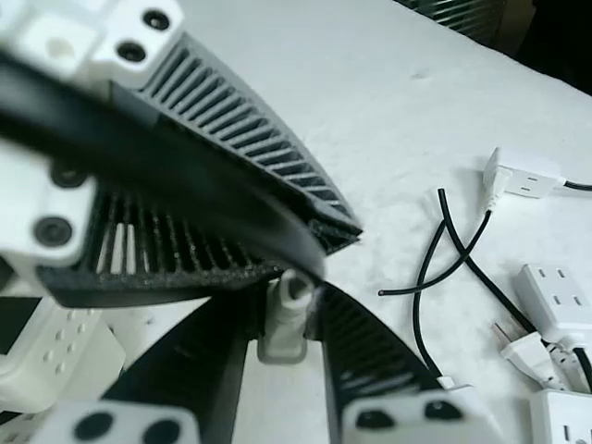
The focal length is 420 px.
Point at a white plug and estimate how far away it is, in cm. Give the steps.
Location: (281, 333)
Edges: (265, 314), (306, 320)
Size in pixels = sqrt((306 - 265)^2 + (320 - 314)^2) = 41 px
True size: about 1.2 cm
Depth = focal length * true size / size in pixels = 420 * 1.2 / 41 = 12.3 cm
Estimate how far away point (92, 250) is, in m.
0.080
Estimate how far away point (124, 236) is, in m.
0.084
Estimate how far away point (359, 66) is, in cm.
47.1
